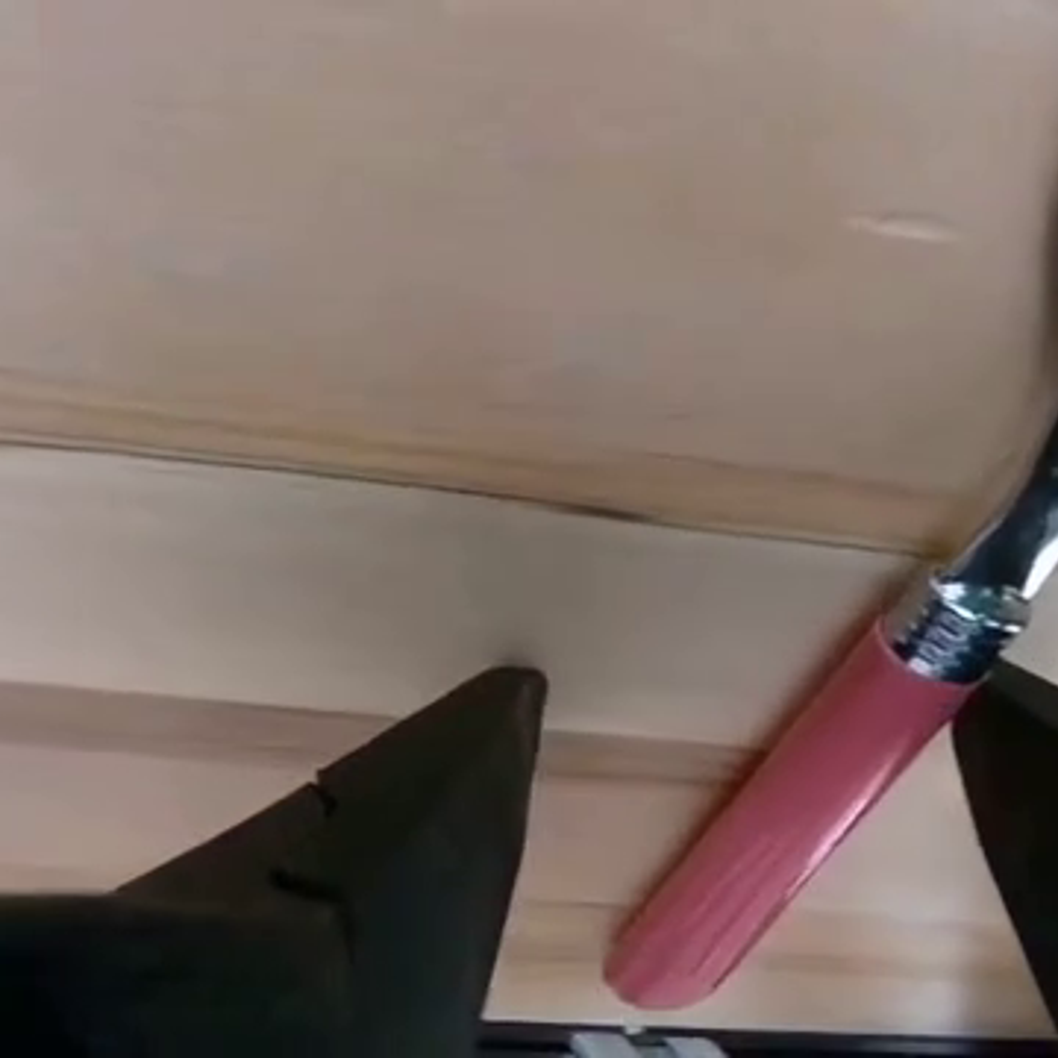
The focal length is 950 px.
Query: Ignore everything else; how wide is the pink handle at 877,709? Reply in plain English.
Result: roughly 0.5 in
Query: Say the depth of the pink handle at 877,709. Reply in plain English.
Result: The depth is 4.0 in.
